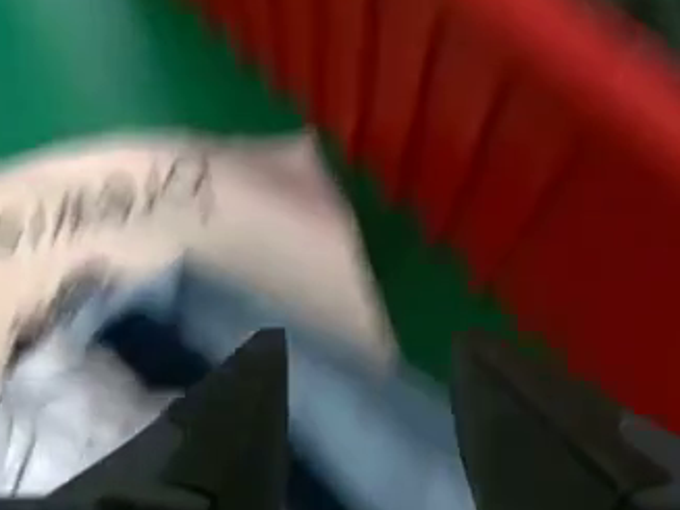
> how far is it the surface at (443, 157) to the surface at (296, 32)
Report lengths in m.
0.10 meters
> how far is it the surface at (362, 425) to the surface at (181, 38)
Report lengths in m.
0.27 meters
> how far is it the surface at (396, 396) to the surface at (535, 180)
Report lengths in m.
0.11 meters
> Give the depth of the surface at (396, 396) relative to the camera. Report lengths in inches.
12 inches
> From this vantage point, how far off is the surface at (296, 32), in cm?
32 centimeters
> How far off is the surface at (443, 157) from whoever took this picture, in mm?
281 millimeters
